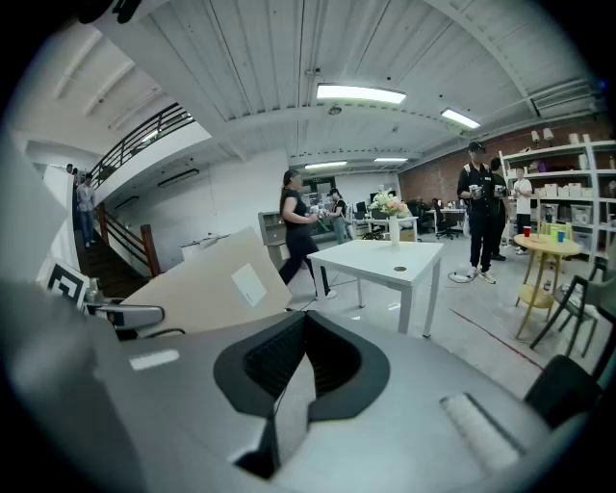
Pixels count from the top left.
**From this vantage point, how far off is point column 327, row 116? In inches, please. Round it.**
Somewhere near 77 in.

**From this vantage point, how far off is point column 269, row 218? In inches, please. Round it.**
Somewhere near 111 in.

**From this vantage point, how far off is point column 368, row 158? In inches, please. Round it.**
Somewhere near 160 in.

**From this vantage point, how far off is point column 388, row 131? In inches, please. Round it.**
Somewhere near 110 in.

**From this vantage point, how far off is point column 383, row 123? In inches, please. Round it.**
Somewhere near 98 in.

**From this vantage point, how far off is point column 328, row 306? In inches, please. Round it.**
Somewhere near 65 in.

